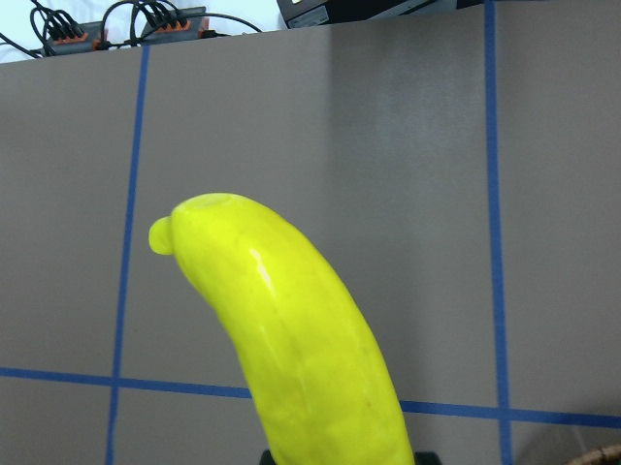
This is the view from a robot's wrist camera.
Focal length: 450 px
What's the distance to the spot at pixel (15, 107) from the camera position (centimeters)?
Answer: 59.2 cm
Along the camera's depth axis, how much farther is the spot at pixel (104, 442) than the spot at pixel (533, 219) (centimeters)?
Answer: 6.9 cm
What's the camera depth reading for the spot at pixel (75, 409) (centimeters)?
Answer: 50.3 cm
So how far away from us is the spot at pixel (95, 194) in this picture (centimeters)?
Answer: 54.1 cm
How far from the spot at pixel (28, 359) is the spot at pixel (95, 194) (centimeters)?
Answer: 21.1 cm
